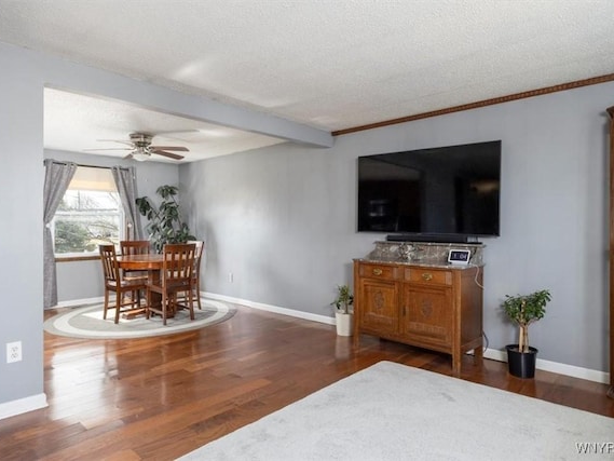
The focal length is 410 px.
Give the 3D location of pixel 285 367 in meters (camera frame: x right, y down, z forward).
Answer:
(-0.18, 1.16, 3.45)

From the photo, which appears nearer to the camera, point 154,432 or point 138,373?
point 154,432

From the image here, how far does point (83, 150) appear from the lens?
589 centimetres

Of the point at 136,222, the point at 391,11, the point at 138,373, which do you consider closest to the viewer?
the point at 391,11

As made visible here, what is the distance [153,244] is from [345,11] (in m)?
5.57

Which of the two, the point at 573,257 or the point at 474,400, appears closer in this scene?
the point at 474,400

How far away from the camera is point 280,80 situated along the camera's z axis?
128 inches

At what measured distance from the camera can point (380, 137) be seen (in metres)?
4.61

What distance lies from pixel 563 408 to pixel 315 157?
3.64m

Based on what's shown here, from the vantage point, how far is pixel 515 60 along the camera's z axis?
2.88 metres

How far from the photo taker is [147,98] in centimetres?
325

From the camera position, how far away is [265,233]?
5.83 metres

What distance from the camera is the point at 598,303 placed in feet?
10.6

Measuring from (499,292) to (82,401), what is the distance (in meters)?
3.47

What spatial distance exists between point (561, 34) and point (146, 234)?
6.19 m

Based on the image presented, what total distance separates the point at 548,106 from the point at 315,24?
2.28 metres

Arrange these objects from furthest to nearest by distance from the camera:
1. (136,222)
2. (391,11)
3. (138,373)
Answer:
(136,222)
(138,373)
(391,11)

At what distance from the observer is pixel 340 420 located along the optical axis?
2.48 metres

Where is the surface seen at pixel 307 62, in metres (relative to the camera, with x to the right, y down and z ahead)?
(0.00, -1.19, 2.89)

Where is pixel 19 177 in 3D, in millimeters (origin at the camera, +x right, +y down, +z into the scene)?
(-1845, -340, 2559)

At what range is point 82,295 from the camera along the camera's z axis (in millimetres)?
6081

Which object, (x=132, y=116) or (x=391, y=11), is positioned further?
(x=132, y=116)

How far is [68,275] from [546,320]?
606 centimetres
